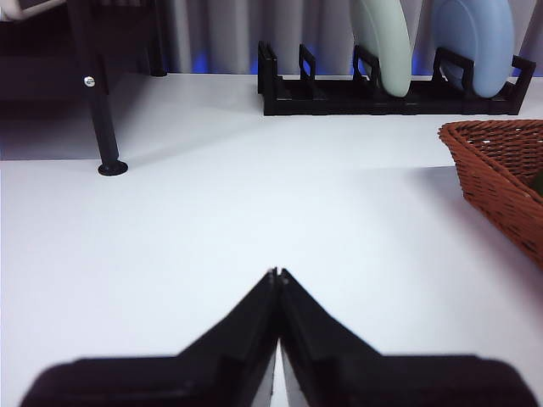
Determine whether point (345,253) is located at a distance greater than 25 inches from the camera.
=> No
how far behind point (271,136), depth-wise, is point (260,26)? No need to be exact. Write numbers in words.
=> Nine inches
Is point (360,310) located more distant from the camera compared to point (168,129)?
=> No
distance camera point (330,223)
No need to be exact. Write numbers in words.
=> Thirteen inches
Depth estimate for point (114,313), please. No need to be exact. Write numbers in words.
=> Ten inches
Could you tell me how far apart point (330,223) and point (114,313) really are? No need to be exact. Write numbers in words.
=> Seven inches
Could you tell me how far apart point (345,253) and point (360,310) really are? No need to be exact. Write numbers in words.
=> Two inches
